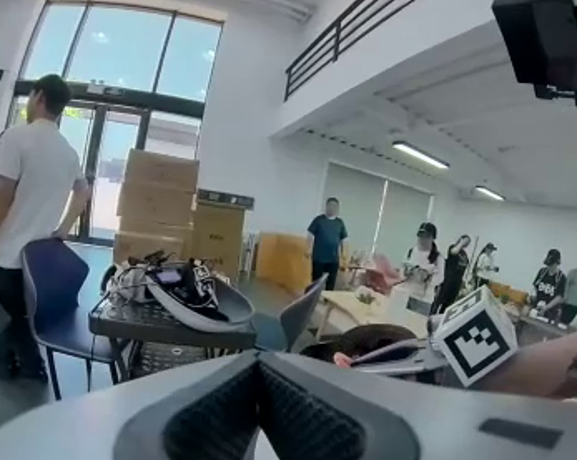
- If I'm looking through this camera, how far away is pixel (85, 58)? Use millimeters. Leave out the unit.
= 2907
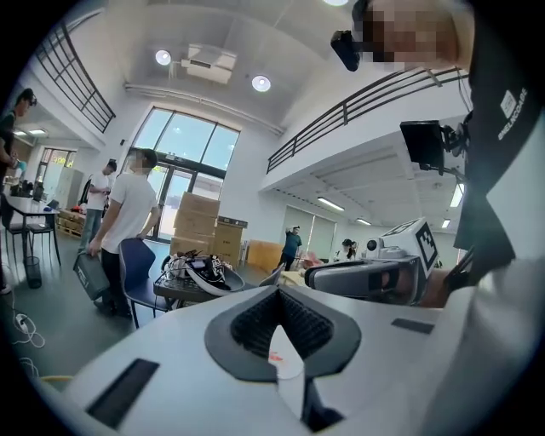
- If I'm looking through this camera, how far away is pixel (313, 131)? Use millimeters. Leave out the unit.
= 2419
